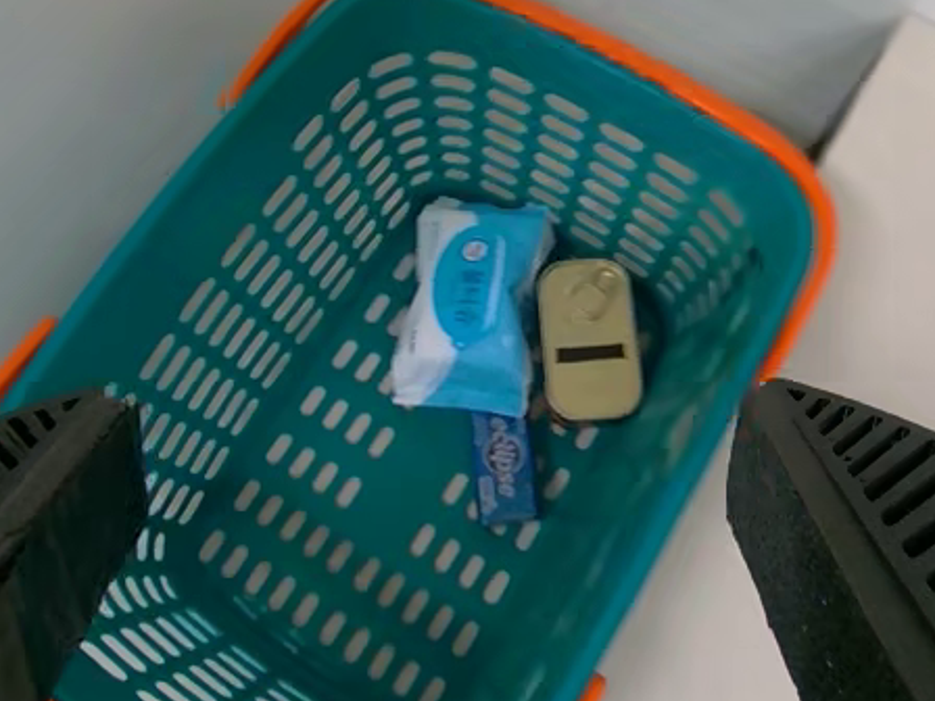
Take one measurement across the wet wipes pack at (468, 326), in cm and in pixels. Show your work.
Physical size ≈ 12.7 cm
Opposite edges: (456, 407), (486, 207)
Size in pixels = √((486 − 456)² + (407 − 207)²) = 202 px
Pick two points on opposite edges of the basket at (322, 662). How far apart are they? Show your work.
Physical size ≈ 25.5 cm
Opposite edges: (101, 270), (641, 581)
Size in pixels = √((641 − 101)² + (581 − 270)²) = 623 px
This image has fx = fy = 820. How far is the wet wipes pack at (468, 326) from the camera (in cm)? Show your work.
Depth = focal length × physical size / size in pixels = 820 × 12.7 / 202 = 51.6 cm
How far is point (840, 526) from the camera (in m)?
0.09
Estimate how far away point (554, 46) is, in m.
0.40
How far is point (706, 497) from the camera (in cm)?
37.8
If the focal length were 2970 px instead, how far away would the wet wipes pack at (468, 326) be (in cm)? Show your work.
Depth = focal length × physical size / size in pixels = 2970 × 12.7 / 202 = 186.7 cm
